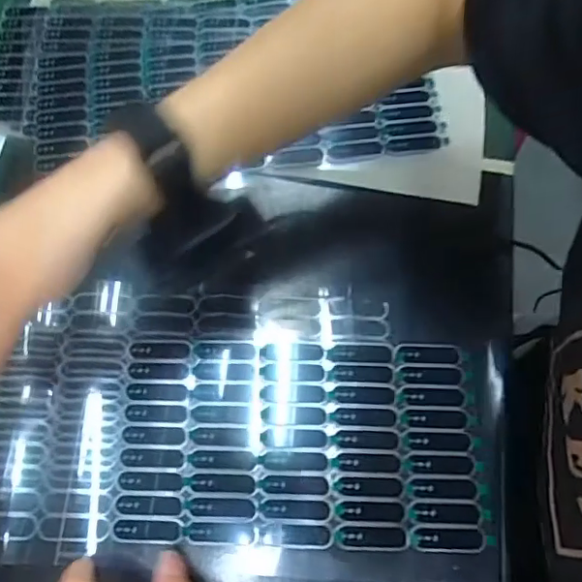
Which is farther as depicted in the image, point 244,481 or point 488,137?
point 488,137

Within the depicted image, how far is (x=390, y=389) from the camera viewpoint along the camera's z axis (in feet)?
1.10

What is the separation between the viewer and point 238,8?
44.5 cm

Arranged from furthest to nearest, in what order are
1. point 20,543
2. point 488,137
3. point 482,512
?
point 488,137
point 482,512
point 20,543

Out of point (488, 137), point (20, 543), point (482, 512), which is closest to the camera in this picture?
point (20, 543)

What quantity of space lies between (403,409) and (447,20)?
208mm

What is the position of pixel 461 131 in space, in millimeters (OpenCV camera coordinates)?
(119, -113, 414)

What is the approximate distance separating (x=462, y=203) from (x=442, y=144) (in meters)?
0.05

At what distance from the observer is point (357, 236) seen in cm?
38.5

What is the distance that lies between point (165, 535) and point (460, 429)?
18.1cm

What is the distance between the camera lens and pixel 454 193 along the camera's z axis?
1.307 ft

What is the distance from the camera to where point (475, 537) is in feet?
1.01

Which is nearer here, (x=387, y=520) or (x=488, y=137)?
(x=387, y=520)

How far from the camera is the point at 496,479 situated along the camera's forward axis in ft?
1.06

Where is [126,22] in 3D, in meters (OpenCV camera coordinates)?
(-0.132, -0.214, 0.436)

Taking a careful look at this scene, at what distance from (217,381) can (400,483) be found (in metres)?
0.12

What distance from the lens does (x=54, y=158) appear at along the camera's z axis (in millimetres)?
381

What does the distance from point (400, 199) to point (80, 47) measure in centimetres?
27.2

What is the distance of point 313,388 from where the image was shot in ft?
1.08

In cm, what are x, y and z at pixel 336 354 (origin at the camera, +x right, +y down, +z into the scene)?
(2.7, 4.0, 34.2)

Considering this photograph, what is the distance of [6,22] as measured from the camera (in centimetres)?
43.2

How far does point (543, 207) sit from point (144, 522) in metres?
0.35
